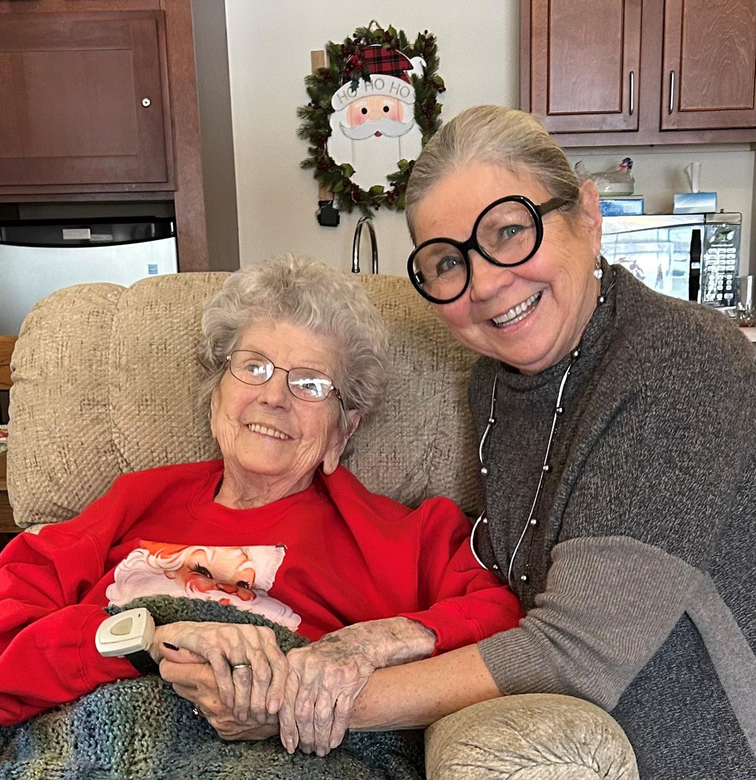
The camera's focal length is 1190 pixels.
Give me a length estimate for the red plaid santa hat. Report lengths in feet.
0.7
With the gripper opened to 0.63 ft, will the christmas wreath fit between the fingers?
Nope.
Depth to the beaded silver necklace, please. Report lengths in feet.
4.2
Camera-to-red plaid santa hat range, in feet?
8.3
Check which of the large round black eyeglasses seen at column 488, row 239 and the christmas wreath is farther from the camera.
christmas wreath
